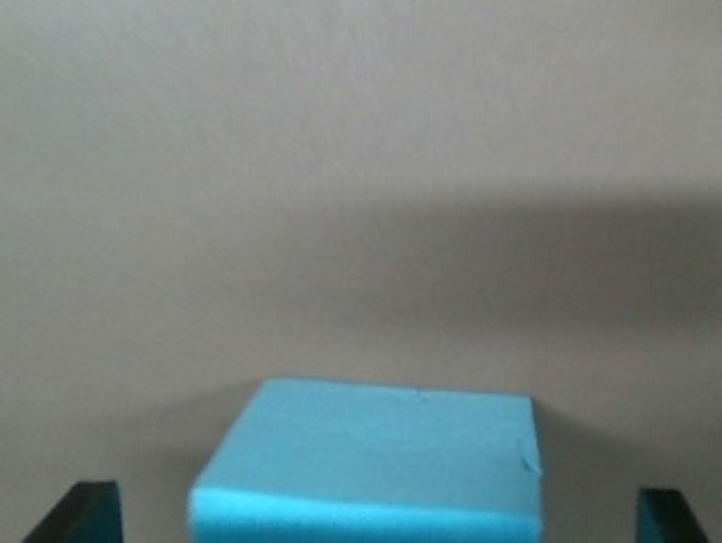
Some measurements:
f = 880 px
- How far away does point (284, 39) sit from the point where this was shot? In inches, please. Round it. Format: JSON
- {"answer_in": 8}
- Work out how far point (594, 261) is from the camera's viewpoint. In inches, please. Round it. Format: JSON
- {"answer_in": 8}
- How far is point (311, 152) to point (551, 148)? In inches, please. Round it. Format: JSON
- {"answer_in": 2}
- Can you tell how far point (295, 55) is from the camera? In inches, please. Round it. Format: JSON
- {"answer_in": 8}
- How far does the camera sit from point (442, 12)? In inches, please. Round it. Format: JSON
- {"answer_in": 8}
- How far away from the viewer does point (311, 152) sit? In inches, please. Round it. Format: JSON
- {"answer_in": 8}
